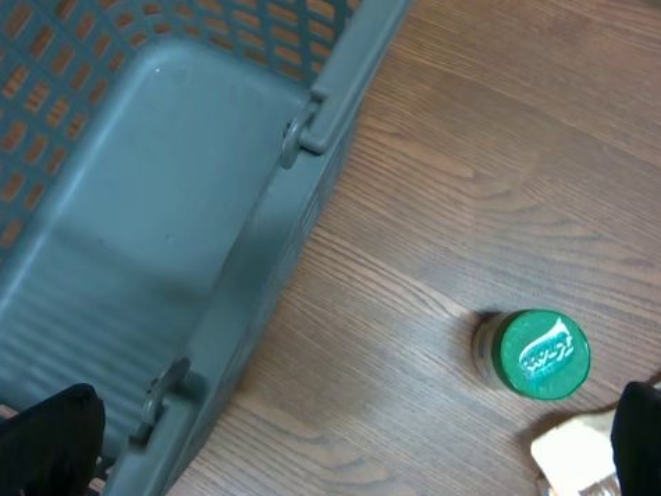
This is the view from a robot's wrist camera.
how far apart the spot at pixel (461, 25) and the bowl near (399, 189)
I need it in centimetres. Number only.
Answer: not in view
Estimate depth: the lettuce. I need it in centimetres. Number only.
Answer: can't see any lettuce
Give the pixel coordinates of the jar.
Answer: (537, 353)
